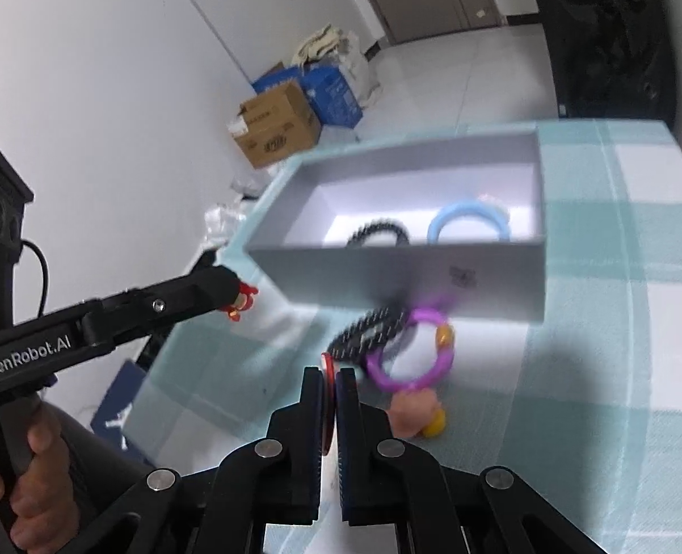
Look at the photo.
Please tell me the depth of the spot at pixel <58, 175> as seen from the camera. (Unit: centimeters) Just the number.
71.6

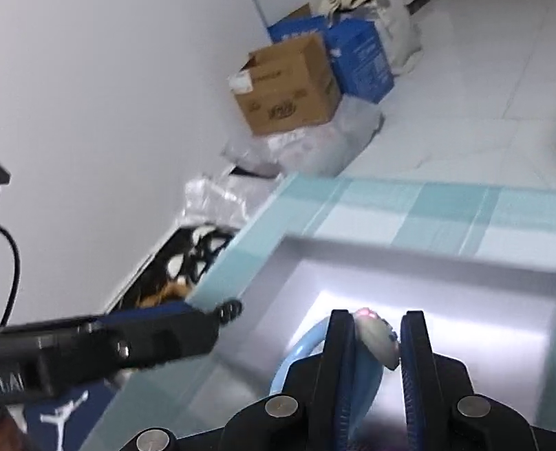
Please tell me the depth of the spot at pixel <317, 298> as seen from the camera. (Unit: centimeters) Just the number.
31.1

